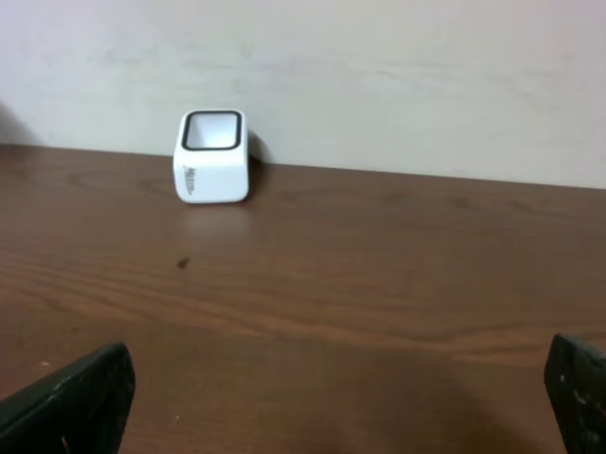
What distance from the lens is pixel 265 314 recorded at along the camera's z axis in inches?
13.69

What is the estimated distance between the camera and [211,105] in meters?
0.60

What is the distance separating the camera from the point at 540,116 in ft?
1.68

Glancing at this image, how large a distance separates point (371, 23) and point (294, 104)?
0.478 ft

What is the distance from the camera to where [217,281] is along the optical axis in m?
0.39

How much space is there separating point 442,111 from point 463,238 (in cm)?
19.4

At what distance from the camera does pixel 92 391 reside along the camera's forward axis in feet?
0.27

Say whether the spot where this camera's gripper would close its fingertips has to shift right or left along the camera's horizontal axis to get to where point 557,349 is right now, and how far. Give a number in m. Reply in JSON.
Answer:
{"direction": "right", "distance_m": 0.051}

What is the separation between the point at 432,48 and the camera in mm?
499

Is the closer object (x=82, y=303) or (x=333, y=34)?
(x=82, y=303)

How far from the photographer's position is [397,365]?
0.30 m

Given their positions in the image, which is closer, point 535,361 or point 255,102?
point 535,361

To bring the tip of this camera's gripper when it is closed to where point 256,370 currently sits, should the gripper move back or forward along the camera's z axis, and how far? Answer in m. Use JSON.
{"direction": "forward", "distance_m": 0.203}

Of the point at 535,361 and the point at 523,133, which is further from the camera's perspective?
the point at 523,133

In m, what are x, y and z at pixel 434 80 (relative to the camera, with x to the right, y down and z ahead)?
(0.171, -0.190, 0.517)

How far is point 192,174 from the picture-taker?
0.49 m

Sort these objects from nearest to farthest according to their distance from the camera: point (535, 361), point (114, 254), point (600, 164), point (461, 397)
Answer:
point (461, 397) < point (535, 361) < point (114, 254) < point (600, 164)

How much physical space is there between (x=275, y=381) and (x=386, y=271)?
0.518 feet

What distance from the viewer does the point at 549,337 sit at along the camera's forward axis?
0.31 metres

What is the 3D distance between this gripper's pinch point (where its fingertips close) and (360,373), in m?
0.21

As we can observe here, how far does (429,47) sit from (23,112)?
24.58 inches

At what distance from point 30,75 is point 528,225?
0.73 metres

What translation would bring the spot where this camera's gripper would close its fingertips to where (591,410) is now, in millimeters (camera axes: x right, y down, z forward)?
(51, 2, -18)

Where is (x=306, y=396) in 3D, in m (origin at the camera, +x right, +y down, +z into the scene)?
(0.003, 0.115, 0.277)

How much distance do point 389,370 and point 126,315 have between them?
0.22 metres

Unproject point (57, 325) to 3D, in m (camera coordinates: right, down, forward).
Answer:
(-0.197, 0.080, 0.343)

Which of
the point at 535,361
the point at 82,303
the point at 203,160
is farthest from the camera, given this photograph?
the point at 203,160
